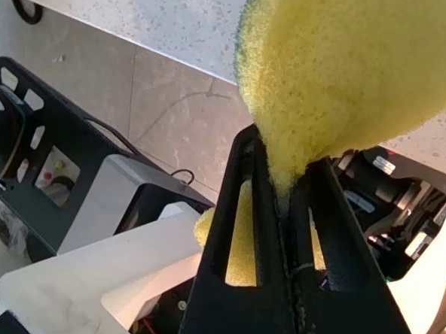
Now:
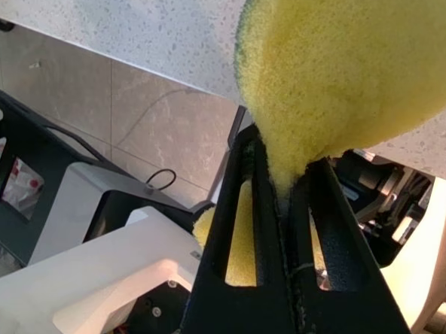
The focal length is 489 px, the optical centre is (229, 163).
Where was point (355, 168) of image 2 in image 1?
[373, 180]
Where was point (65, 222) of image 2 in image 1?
[99, 212]
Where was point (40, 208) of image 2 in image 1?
[74, 197]
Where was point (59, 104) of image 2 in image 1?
[78, 99]
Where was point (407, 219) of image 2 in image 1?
[421, 234]
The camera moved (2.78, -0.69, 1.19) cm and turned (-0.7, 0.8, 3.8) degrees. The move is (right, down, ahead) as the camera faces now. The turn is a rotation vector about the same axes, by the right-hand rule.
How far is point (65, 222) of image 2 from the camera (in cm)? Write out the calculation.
In image 1: (99, 212)
Lens distortion: small
Corrected for the turn = (99, 212) rotated by (0.7, -0.8, -3.8) degrees = (95, 215)
Disparity in x = 95 − 65 = 30 px
Pixels from centre = 95 − 229 = -134 px
Depth = (focal length × move right − pixels from centre × move ahead) / disparity = (489 × 2.78 − (-134) × 1.19) / 30 = (1359.42 − (-159.46)) / 30 = 1518.88 / 30 = 50.6 cm
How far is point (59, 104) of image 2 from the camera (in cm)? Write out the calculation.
In image 1: (78, 99)
Lens distortion: small
Corrected for the turn = (78, 99) rotated by (0.7, -0.8, -3.8) degrees = (66, 103)
Disparity in x = 66 − 59 = 7 px, too small to triangulate
Depth by eye ≈ 185.4 cm
